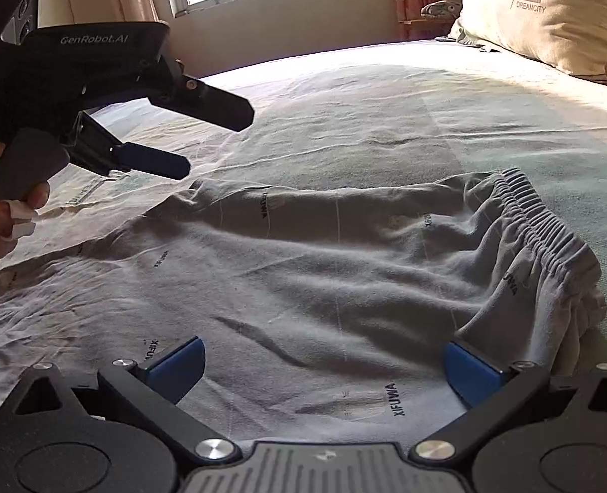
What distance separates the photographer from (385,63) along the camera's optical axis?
79.1 centimetres

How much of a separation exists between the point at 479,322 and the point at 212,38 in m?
2.79

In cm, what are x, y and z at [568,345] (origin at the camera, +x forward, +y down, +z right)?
(11.3, 3.8, 10.1)

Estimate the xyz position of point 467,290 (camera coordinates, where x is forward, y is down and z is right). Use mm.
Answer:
(165, 21, 78)

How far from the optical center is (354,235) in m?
0.23

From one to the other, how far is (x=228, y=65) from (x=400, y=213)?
2.63m

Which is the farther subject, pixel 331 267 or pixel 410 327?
pixel 331 267

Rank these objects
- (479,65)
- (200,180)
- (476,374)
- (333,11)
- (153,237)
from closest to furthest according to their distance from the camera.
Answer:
(476,374) → (153,237) → (200,180) → (479,65) → (333,11)

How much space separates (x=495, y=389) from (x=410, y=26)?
6.445 feet

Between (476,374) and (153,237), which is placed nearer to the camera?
(476,374)

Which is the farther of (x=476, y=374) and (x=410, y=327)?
(x=410, y=327)

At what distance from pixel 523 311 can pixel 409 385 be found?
59 mm

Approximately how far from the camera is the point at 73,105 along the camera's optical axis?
137mm

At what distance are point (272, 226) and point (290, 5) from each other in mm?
2531

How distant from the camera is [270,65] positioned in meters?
1.22

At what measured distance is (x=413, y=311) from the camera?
16.4cm

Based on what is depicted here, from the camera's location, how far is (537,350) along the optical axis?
0.386 ft

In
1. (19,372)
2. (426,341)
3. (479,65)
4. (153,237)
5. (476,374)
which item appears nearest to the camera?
(476,374)

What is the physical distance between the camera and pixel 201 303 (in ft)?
0.68

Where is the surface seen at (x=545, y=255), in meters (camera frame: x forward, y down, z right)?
(0.140, 0.004, 0.106)

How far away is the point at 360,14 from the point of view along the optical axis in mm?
2144

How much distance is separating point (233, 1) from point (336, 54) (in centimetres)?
160.4

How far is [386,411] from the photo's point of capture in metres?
0.13
